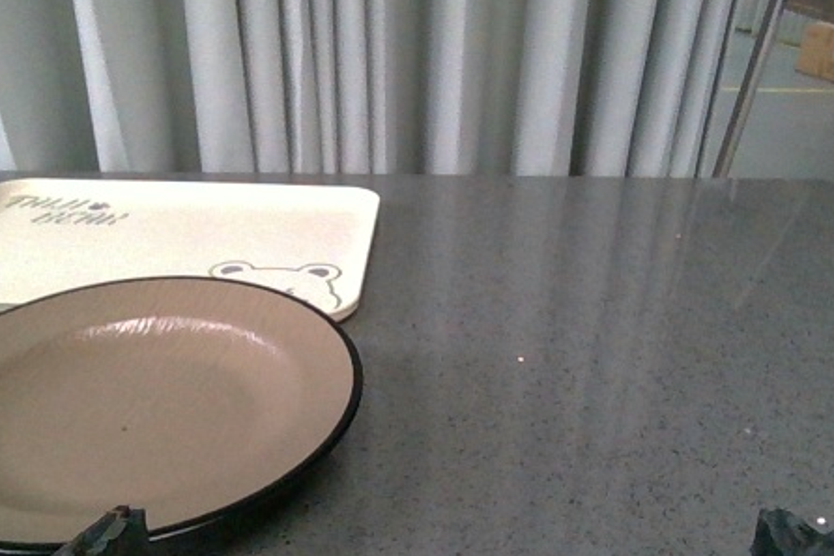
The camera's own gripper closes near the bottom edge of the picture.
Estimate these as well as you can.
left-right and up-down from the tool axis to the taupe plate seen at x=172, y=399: Left 11.4 centimetres, then down 14.2 centimetres.
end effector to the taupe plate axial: 25.1 centimetres.
